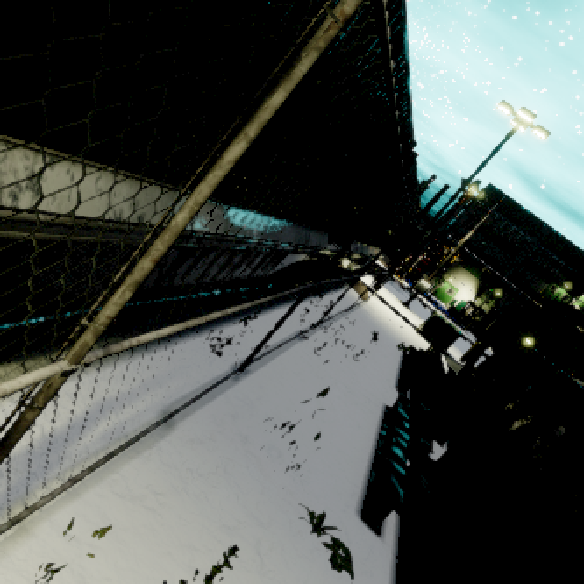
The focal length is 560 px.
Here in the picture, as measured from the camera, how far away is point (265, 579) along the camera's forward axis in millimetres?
4397

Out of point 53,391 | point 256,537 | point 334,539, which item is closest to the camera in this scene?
point 53,391

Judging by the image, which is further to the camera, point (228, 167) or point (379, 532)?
point (379, 532)

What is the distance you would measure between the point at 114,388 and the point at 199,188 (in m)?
3.26

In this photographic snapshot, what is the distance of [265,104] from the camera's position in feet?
5.46

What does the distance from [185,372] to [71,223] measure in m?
3.42

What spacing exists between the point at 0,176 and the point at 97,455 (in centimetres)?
240

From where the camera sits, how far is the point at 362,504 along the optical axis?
22.3 feet

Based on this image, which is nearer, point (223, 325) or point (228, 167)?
point (228, 167)

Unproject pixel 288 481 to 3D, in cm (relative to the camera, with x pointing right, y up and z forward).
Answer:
(-8, -188, 589)

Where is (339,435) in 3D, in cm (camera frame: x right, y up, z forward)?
(59, -193, 808)

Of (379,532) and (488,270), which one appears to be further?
(488,270)

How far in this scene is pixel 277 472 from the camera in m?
5.88

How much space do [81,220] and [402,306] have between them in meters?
28.0

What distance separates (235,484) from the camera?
513 cm

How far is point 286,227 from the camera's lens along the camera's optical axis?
7.28m

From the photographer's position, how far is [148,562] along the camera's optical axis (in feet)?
11.9

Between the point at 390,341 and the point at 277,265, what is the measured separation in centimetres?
1038

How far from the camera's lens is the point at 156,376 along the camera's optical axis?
5.33 meters

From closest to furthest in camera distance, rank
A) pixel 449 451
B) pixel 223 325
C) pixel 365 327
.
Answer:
pixel 223 325
pixel 449 451
pixel 365 327

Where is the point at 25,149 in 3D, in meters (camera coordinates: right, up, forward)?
(-1.17, 0.62, 2.27)

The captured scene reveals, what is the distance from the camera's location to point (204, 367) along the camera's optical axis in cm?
629

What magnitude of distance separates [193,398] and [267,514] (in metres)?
1.22
